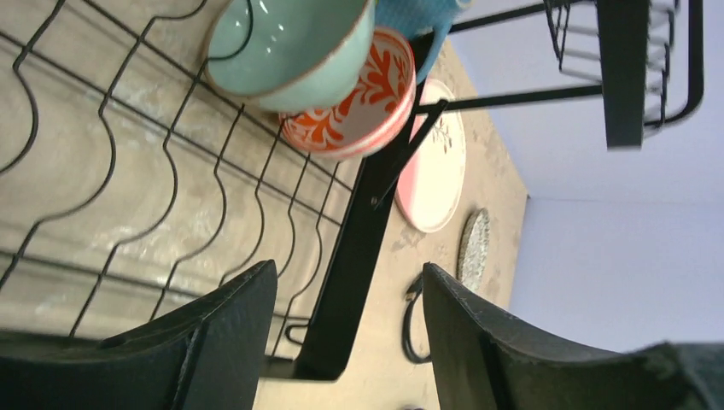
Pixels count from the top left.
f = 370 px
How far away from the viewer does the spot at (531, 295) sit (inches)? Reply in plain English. The spot at (531, 295) sits 37.4 inches from the camera.
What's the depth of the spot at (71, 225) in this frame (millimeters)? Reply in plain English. The distance between the lens and the spot at (71, 225) is 196 millimeters.
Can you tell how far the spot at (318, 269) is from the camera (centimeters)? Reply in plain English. Measured from the camera, the spot at (318, 269) is 36.3 centimeters away.
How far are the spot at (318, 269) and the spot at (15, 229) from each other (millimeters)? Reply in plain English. The vector from the spot at (318, 269) to the spot at (15, 229) has a length of 228 millimeters.
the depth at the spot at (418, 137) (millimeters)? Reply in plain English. Along the camera's viewing axis, the spot at (418, 137) is 335 millimeters out.
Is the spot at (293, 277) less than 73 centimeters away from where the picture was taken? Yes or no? yes
